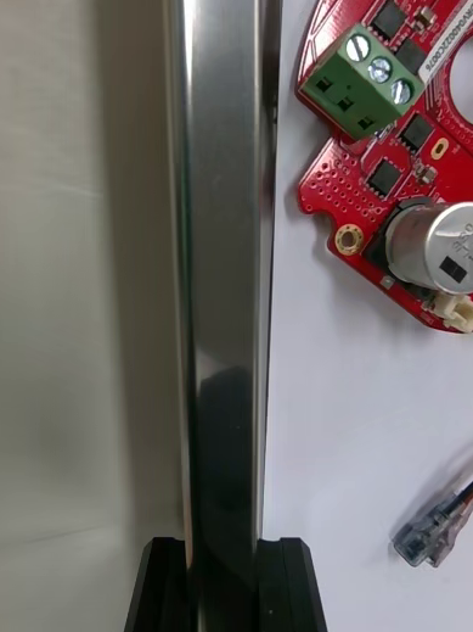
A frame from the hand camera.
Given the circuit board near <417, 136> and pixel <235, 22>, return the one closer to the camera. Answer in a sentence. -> Looking at the circuit board near <417, 136> and pixel <235, 22>, what sits nearer the lens is pixel <235, 22>.
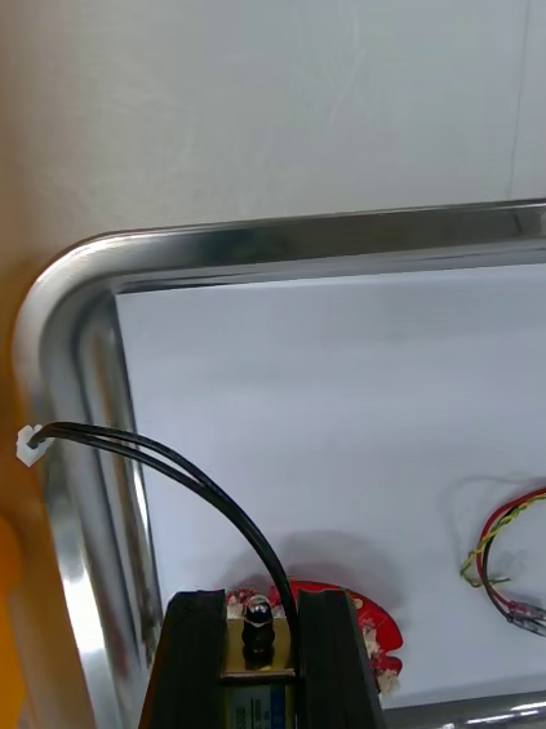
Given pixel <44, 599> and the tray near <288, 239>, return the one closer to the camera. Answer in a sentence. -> Looking at pixel <44, 599> and the tray near <288, 239>, what sits nearer the lens is the tray near <288, 239>.
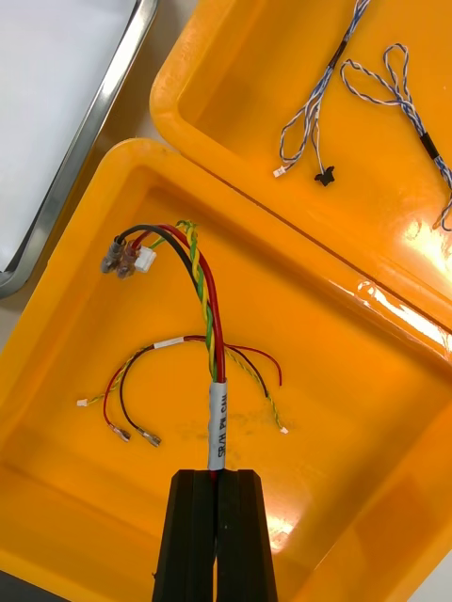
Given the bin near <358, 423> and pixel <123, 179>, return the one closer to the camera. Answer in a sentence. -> Looking at the bin near <358, 423> and pixel <123, 179>, what sits nearer the lens is pixel <123, 179>.
